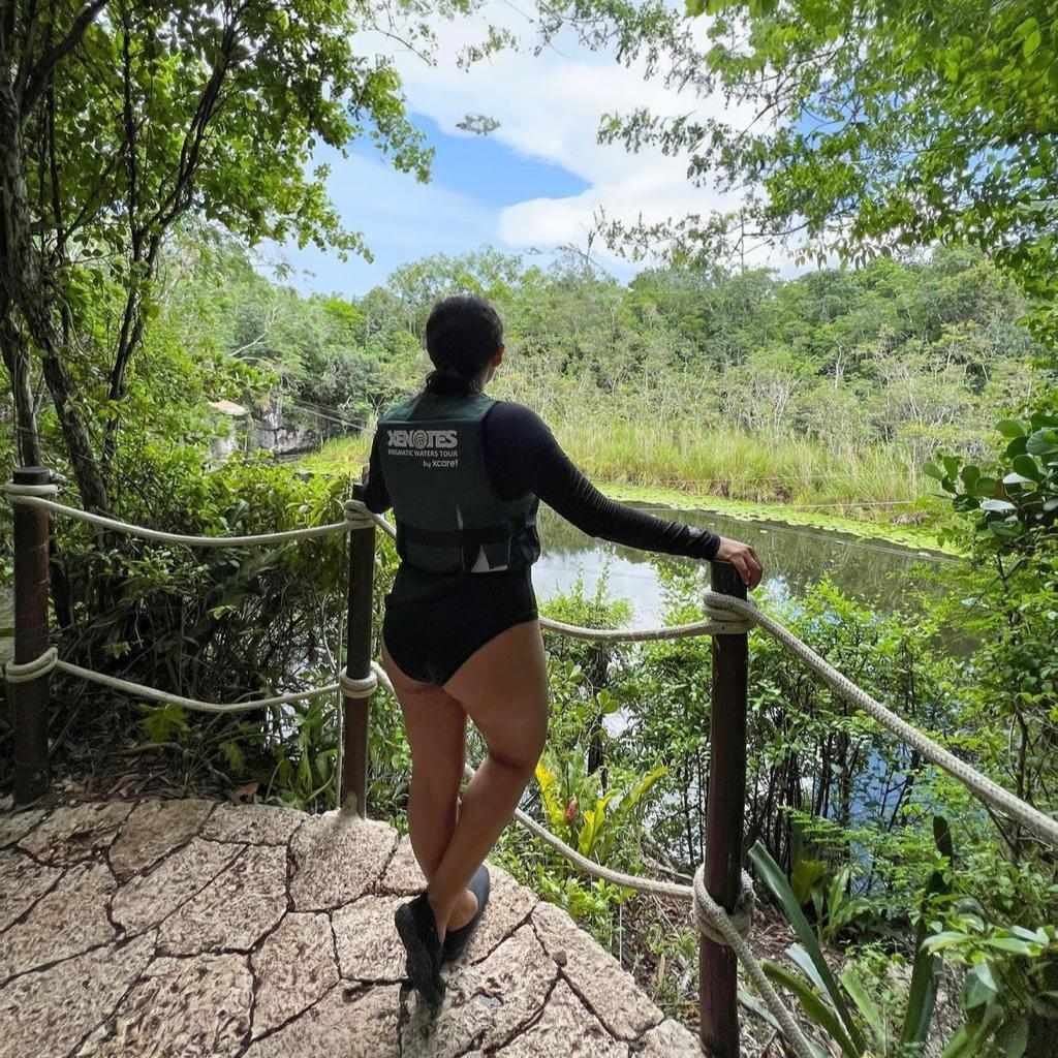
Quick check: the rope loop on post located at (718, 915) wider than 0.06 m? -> Yes.
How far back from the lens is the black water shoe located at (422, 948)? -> 1.64 m.
